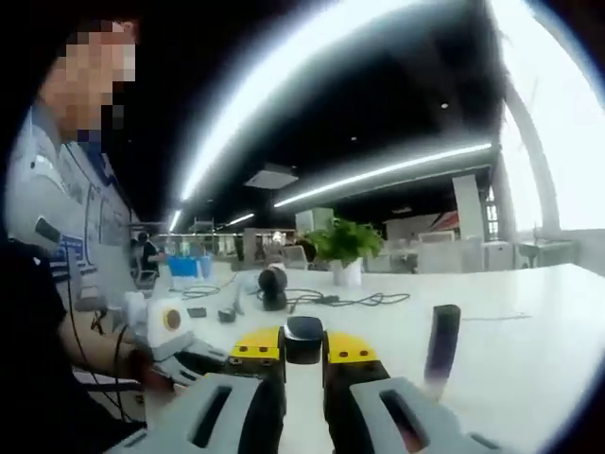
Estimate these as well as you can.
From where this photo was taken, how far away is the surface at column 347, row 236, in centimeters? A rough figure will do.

about 87 centimeters

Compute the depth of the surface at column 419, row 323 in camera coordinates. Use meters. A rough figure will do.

about 0.39 meters

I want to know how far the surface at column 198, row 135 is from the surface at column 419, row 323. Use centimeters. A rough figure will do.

about 329 centimeters

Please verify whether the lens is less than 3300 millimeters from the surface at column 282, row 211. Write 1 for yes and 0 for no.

0

